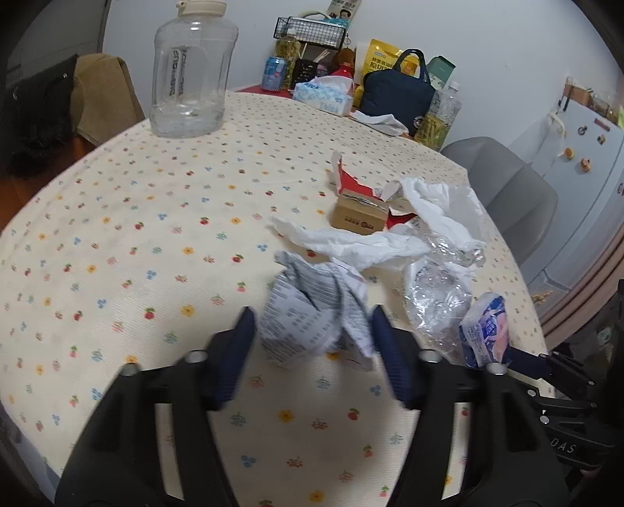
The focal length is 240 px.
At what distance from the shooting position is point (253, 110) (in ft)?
1.376

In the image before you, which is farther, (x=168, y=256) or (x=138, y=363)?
(x=168, y=256)

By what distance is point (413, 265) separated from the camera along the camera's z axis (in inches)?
6.03

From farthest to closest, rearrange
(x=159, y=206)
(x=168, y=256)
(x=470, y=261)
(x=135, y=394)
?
1. (x=470, y=261)
2. (x=159, y=206)
3. (x=168, y=256)
4. (x=135, y=394)

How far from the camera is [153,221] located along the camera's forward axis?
0.163 metres

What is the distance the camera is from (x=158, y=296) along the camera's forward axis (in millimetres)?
125

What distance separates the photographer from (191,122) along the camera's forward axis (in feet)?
0.873

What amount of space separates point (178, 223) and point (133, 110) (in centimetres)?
42.1

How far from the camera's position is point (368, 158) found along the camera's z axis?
0.361 metres

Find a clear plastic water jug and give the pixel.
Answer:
[190, 70]

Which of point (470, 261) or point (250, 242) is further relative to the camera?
point (470, 261)

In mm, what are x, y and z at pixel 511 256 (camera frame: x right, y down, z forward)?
(346, 11, 308)

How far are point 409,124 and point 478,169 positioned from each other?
0.300 meters

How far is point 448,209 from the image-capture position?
9.71 inches

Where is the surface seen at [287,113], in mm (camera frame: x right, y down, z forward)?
(-51, -280, 436)

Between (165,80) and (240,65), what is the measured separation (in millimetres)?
850

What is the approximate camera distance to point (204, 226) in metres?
0.175

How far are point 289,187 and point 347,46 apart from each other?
90.1cm

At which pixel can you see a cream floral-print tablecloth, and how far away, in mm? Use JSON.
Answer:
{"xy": [155, 218], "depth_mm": 166}
